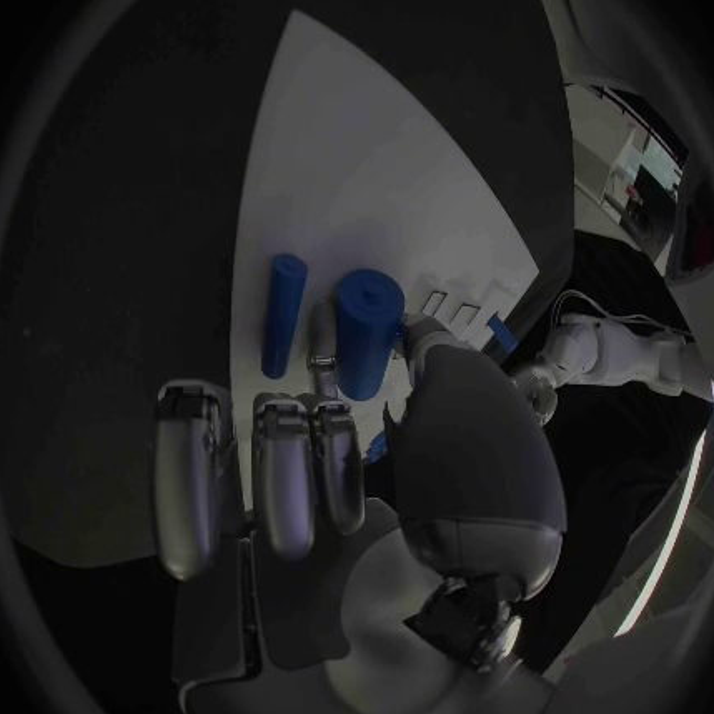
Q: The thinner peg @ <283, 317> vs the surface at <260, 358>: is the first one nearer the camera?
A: yes
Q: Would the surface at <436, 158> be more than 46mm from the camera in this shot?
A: yes
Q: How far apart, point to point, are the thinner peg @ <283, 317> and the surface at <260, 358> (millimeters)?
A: 33
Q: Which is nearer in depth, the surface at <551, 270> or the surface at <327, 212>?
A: surface at <327, 212>
